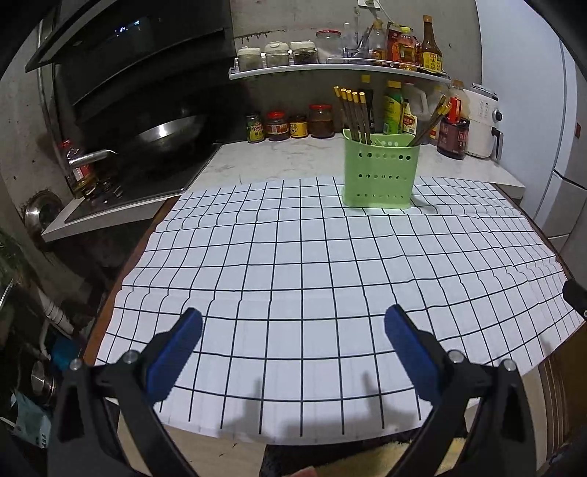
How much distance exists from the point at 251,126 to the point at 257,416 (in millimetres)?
869

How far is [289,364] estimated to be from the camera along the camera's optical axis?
0.22m

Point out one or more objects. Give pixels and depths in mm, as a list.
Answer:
- checked cloth (312, 264): 321 mm

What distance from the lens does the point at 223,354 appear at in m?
0.23

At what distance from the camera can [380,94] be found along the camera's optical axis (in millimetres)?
681

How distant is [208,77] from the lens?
0.63 m

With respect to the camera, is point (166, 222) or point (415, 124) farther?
point (415, 124)

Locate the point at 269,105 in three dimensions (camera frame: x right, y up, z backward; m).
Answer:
(-0.093, 0.552, -0.755)

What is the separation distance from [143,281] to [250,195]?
289 millimetres

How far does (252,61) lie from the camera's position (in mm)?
557

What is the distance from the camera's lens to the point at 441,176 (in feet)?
1.68

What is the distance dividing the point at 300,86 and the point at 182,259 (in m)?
0.75

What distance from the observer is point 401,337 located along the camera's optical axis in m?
0.09

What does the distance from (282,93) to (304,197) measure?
1.810 ft

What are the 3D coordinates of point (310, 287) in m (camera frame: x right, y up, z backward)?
(0.023, -0.052, -0.291)

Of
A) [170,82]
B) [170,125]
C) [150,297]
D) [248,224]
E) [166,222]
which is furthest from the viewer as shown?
[170,125]

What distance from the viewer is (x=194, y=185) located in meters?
0.58

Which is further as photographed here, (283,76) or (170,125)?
(170,125)
